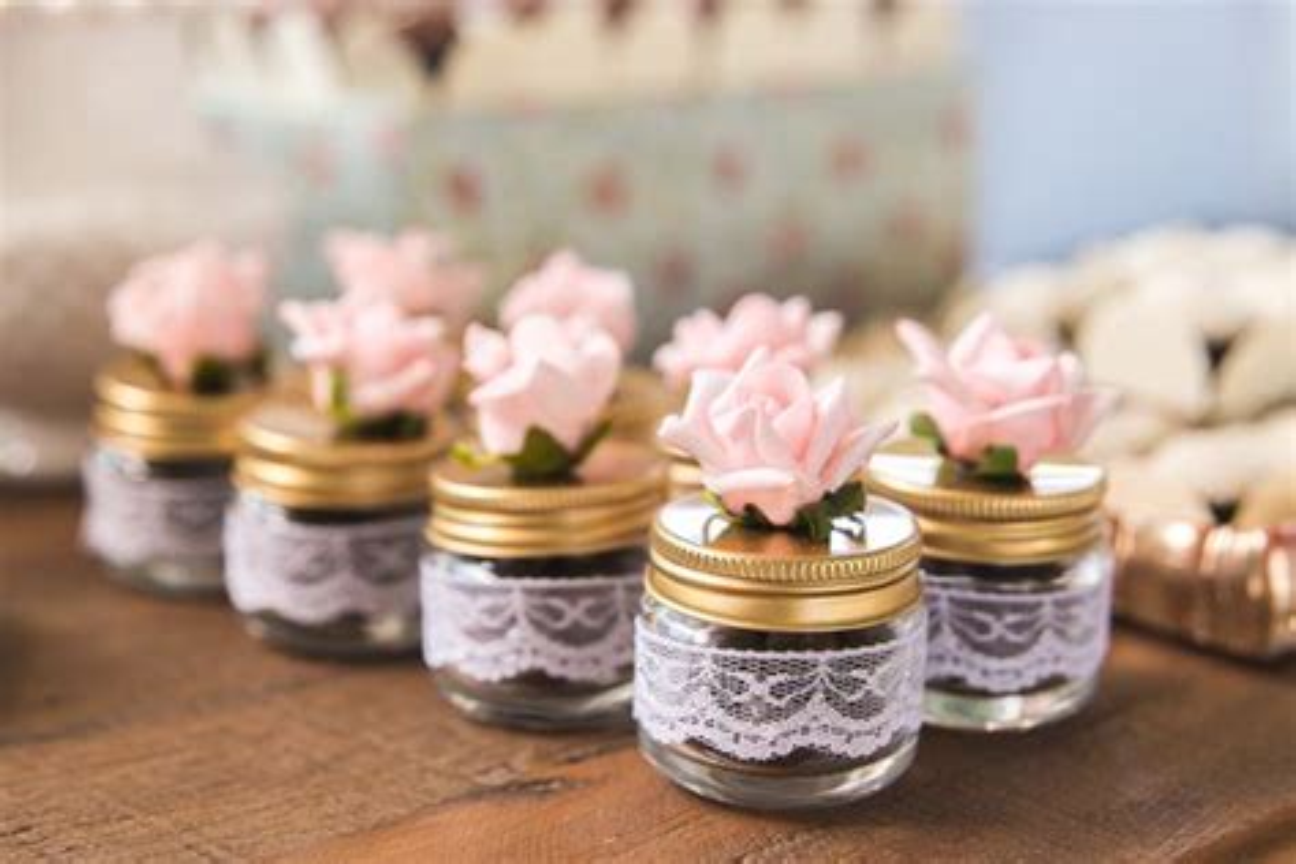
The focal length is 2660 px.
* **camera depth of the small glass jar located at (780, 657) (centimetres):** 43.8
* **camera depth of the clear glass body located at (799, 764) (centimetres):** 44.5
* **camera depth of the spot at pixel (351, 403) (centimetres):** 51.9
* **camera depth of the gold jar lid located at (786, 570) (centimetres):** 43.6
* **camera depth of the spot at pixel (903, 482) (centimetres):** 48.3
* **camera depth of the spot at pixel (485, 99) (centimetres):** 64.9
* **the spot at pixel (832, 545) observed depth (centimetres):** 44.4
